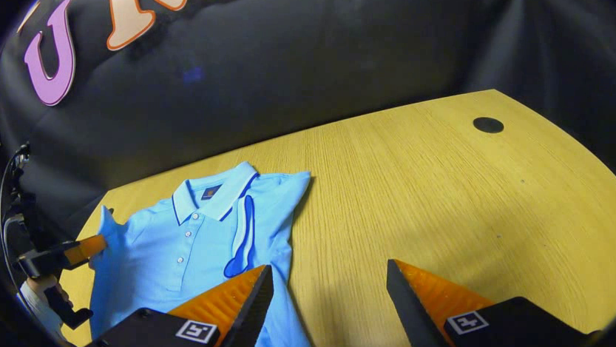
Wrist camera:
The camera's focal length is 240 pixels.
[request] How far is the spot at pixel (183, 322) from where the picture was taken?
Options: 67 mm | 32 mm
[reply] 67 mm
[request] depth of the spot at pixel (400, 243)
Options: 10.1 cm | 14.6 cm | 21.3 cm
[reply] 21.3 cm
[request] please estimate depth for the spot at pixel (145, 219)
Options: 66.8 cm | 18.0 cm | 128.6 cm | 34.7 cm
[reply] 34.7 cm
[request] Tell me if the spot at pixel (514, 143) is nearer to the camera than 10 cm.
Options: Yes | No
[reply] No
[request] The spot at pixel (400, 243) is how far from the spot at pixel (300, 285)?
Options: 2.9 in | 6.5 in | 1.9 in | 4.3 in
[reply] 4.3 in
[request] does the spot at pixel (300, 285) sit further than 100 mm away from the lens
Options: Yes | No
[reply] Yes
